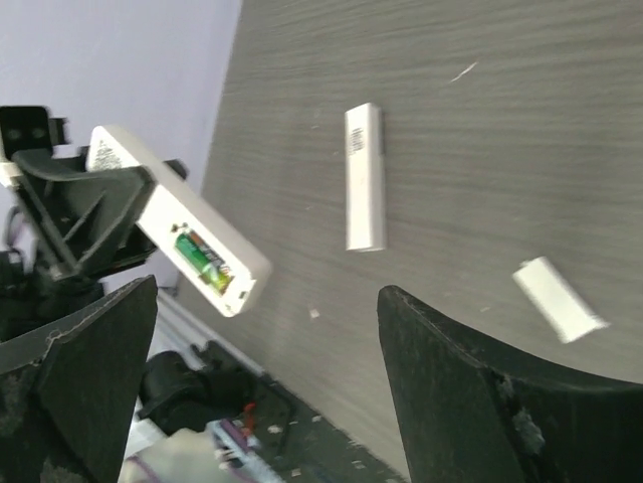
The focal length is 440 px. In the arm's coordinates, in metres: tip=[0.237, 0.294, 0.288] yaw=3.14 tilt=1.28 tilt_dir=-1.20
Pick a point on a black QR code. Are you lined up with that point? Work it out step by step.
Black QR code: pixel (106, 161)
Going straight down, the gripper lands at: (558, 318)
Error right in the image ≈ -0.148 m
Error up in the image ≈ 0.093 m
Image right, in the arm's axes = (cos(yaw), sin(yaw)) = (cos(3.14), sin(3.14)) = (-1.000, 0.002)
Image up, in the arm's axes = (-sin(yaw), cos(yaw)) = (-0.002, -1.000)
Move = error right * image right + error up * image up = -0.148 * (-1.000, 0.002) + 0.093 * (-0.002, -1.000) = (0.148, -0.093) m
Target = tip + move = (0.237, 0.294) + (0.148, -0.093) = (0.385, 0.201) m
Distance to move = sqrt(0.148^2 + (-0.093)^2) = 0.175 m
Lined up (within 0.02 m)? 0.175 >= 0.02, so no
